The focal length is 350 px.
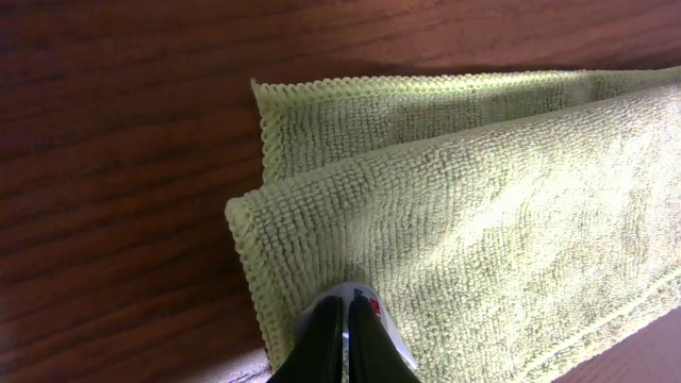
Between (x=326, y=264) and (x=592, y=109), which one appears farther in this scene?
(x=592, y=109)

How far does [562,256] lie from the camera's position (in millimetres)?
130

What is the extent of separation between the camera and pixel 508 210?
11.3 cm

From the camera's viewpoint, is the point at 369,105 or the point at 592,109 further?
the point at 592,109

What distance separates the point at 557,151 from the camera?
0.12 meters

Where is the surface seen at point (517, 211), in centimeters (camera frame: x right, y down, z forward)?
(5.9, 0.6, 11.6)

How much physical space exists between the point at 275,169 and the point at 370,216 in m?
0.03

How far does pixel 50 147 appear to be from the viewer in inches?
2.76

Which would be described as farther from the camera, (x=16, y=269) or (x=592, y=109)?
(x=592, y=109)

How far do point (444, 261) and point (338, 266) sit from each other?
36 millimetres

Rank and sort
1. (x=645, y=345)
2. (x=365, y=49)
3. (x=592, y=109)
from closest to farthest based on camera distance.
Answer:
(x=365, y=49) → (x=592, y=109) → (x=645, y=345)

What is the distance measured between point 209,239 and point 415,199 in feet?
0.18

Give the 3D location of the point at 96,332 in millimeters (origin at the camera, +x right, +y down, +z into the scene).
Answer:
(-56, 32, 77)

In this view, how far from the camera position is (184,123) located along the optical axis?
0.262 ft

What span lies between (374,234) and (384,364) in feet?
0.13

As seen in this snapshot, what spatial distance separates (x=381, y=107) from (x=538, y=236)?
0.248 ft

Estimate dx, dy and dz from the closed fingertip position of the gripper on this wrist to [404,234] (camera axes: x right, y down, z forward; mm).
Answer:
(18, -22, 2)

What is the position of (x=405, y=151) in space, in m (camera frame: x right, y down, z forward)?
(0.017, -0.011, 0.095)

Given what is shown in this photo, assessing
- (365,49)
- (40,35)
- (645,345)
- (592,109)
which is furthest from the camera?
(645,345)

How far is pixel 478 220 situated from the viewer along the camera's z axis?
108 mm

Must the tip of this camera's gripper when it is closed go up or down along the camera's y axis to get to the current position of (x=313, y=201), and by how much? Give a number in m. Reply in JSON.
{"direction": "up", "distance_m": 0.031}

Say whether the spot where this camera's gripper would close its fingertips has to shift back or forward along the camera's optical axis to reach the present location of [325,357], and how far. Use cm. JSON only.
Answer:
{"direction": "back", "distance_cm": 3.4}

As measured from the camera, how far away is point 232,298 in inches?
3.49

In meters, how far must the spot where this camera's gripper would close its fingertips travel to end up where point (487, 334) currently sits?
0.06

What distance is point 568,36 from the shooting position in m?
0.13

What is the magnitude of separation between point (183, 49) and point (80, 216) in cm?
4.3

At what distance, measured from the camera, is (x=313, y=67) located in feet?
0.30
